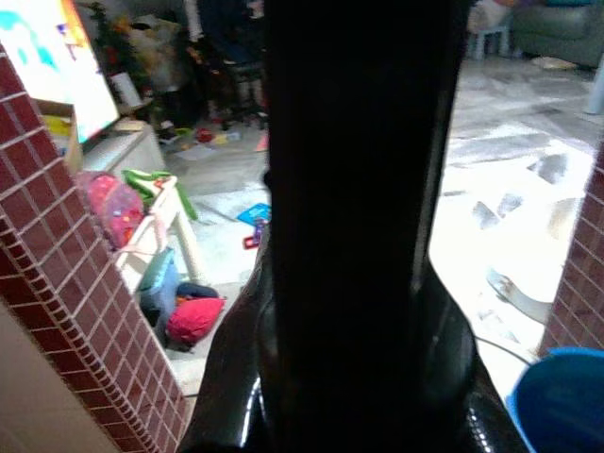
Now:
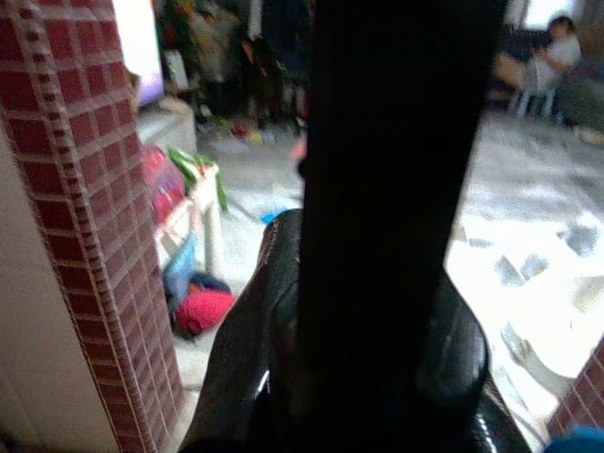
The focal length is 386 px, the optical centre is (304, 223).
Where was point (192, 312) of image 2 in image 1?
[182, 323]
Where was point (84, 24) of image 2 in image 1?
out of view
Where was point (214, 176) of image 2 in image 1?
[174, 187]
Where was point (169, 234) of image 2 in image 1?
[133, 253]
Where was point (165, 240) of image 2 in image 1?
[130, 259]
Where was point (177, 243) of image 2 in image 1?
[147, 260]
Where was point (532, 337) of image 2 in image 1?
[513, 273]
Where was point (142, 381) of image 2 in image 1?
[133, 399]
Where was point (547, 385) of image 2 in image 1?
[532, 314]
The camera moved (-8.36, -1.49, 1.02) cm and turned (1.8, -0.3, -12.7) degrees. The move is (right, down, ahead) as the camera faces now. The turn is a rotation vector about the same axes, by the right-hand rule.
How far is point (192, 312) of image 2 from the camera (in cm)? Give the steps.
Match in image 1: (182, 323)
Lens distortion: small
Without the rotation = (182, 323) rotated by (-1.8, 0.3, 12.7) degrees = (163, 306)
Disparity in x = 163 - 192 = -29 px
Pixels from centre = 163 - 304 = -141 px
Depth = (focal length × move right - pixels from centre × move ahead) / disparity = (386 × (-8.36) - (-141) × 1.02) / (-29) = (-3226.96 - (-143.82)) / (-29) = -3083.14 / (-29) = 106.3 cm
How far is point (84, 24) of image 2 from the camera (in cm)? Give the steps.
Match in image 1: out of view, so can't triangulate
Depth by eye ≈ 44.3 cm
